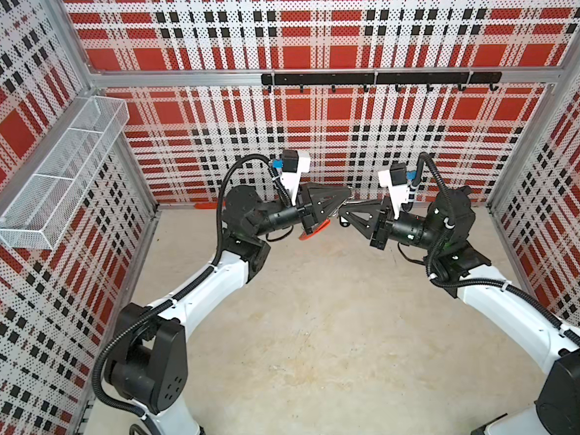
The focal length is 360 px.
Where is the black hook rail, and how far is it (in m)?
(428, 79), 0.917 m
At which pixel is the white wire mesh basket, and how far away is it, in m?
(40, 214), 0.703 m
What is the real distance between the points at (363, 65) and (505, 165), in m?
0.59
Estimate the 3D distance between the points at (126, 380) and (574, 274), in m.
1.01
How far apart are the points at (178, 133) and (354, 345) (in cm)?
78.8
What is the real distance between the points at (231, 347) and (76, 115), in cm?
66.7
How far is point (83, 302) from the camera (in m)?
0.92
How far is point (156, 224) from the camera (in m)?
1.21
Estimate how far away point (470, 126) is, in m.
1.06
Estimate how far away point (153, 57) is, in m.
0.90
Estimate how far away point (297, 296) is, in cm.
101.8
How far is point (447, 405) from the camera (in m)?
0.83
